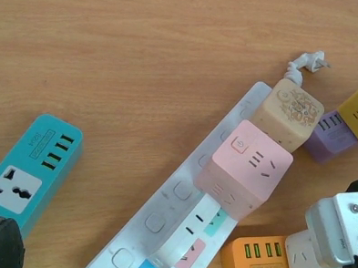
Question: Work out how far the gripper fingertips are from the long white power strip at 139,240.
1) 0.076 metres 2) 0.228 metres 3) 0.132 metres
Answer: 2

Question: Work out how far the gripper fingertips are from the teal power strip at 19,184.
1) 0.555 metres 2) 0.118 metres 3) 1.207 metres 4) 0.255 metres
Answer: 4

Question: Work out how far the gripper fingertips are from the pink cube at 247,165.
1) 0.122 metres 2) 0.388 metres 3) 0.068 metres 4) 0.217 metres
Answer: 4

